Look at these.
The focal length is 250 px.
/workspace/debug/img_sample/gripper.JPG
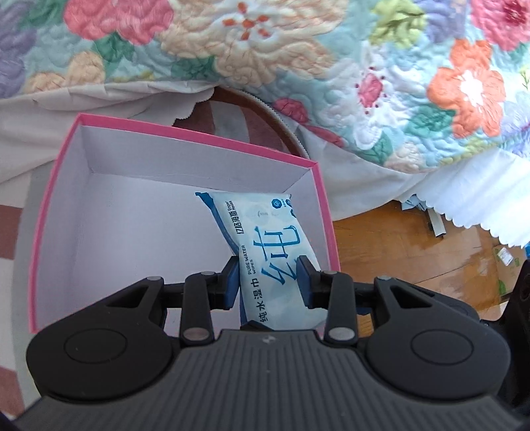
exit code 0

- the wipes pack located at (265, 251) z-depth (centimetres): 14.8
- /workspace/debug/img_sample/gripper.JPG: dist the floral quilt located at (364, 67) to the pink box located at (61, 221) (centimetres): 34.4
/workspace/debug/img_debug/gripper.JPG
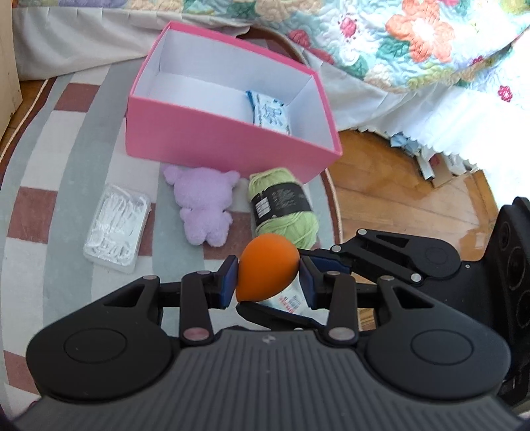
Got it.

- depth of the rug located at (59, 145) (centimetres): 24.4
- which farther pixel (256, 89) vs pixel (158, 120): pixel (256, 89)
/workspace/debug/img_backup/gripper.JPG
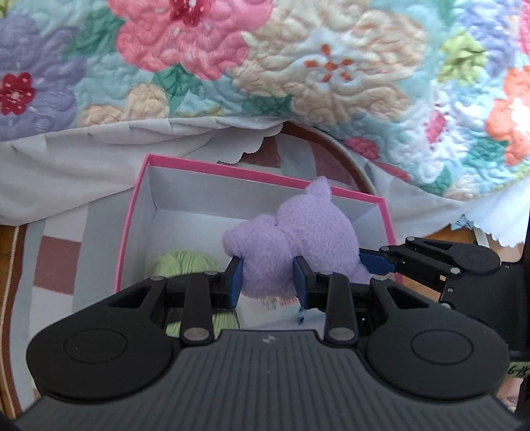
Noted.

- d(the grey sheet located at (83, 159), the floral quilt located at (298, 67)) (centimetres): 24.8
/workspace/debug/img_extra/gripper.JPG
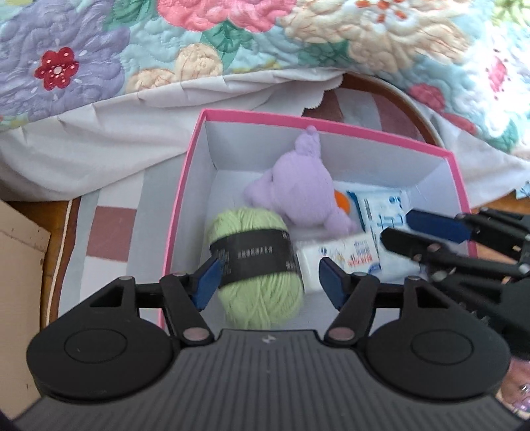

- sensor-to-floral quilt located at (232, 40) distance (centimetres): 20.6
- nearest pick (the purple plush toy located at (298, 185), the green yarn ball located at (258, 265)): green yarn ball
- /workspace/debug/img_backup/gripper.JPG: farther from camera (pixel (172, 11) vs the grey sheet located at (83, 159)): grey sheet located at (83, 159)
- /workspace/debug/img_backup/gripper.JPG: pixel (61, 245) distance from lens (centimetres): 22.8
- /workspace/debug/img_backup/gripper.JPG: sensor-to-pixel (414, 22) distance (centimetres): 11.9
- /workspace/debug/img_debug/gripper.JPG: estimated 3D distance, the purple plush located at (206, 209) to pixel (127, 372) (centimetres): 24.6
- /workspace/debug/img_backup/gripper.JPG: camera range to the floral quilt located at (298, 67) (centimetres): 18.0
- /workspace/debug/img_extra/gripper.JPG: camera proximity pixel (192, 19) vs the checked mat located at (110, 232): pixel (192, 19)
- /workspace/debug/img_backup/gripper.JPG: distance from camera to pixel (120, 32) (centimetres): 16.0
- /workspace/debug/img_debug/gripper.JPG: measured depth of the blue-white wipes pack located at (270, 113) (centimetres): 42.7
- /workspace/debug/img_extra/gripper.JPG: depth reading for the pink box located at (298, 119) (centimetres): 21.6
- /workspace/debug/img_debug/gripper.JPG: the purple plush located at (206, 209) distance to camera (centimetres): 28.3
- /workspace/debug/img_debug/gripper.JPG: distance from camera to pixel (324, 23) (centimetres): 33.3
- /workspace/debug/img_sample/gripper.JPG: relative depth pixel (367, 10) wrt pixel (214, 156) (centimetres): -11.3
